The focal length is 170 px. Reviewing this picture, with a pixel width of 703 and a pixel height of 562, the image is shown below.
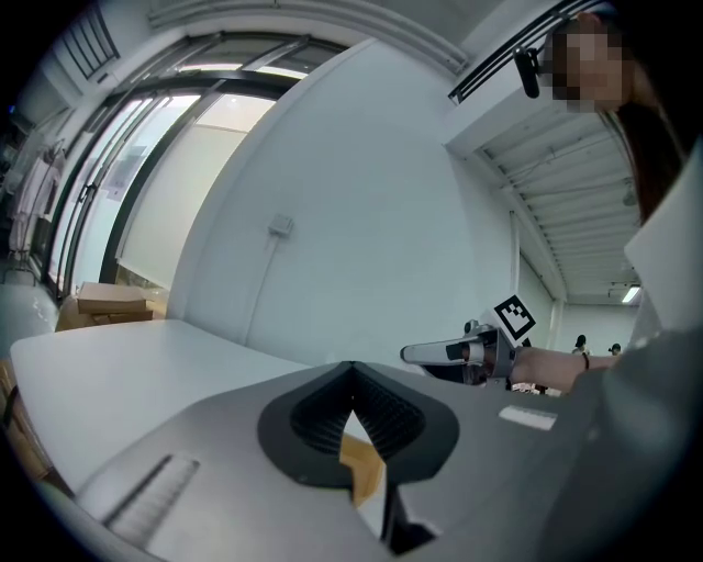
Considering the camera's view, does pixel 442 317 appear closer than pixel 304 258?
No

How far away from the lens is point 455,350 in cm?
18.8

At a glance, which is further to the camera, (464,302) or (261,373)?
(464,302)

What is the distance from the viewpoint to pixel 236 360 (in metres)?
0.451

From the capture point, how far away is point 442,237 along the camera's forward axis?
3.026 feet

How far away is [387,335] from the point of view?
30.52 inches

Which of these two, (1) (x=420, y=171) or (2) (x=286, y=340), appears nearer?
(2) (x=286, y=340)

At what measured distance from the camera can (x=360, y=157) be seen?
0.793 metres

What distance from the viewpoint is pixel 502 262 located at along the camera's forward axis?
3.823 feet

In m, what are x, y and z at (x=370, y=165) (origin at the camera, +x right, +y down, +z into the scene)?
(0.112, -0.638, 0.806)

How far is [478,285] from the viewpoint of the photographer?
3.332 feet

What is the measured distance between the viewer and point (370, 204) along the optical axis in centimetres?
79.0

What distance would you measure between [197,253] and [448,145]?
183.0 centimetres

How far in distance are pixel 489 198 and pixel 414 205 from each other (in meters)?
1.021

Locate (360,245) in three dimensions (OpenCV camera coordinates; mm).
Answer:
(49, -163, 762)

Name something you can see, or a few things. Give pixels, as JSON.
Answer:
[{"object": "container", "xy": [361, 467]}]

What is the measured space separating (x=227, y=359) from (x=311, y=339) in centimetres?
33.0

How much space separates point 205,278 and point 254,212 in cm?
34.5
